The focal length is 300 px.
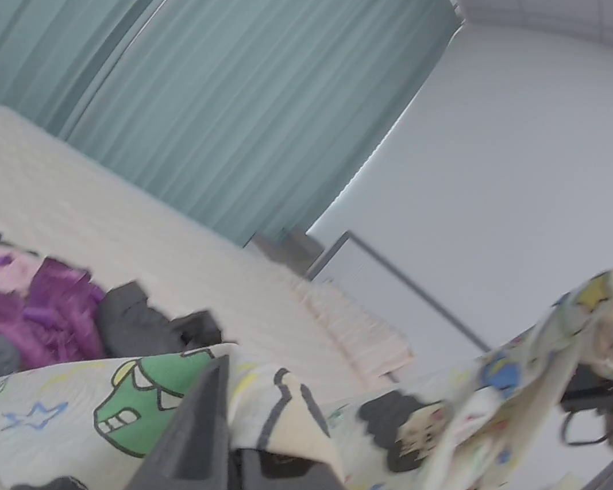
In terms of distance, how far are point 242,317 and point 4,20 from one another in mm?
1615

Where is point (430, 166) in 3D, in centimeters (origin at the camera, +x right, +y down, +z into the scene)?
(82.5, -48.6, 189.7)

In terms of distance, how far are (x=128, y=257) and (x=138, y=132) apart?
0.911m

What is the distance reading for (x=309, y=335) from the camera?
1243mm

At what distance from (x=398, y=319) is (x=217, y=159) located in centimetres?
133.9

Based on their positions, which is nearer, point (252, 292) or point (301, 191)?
point (252, 292)

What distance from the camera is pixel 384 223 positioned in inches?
76.41

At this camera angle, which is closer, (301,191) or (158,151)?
(158,151)

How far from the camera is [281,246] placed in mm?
2251

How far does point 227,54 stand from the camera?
1.289m

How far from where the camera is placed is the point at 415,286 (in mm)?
1660

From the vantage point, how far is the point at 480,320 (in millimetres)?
1398

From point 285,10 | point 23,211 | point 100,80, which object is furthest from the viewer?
point 285,10

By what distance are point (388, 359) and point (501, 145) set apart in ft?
4.546

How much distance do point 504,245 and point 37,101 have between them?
2.390 meters

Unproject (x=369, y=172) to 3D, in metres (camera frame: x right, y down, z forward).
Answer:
(0.474, -0.523, 2.174)

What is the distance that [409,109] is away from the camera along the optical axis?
7.123ft

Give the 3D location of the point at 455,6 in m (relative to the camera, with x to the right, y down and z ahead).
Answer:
(1.371, -1.887, 1.961)

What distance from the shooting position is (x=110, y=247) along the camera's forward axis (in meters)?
0.631

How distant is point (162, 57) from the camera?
111.9 centimetres

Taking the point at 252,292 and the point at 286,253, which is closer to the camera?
the point at 252,292

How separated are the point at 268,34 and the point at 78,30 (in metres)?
0.960

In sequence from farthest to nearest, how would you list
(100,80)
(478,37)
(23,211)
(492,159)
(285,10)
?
(478,37), (492,159), (285,10), (100,80), (23,211)
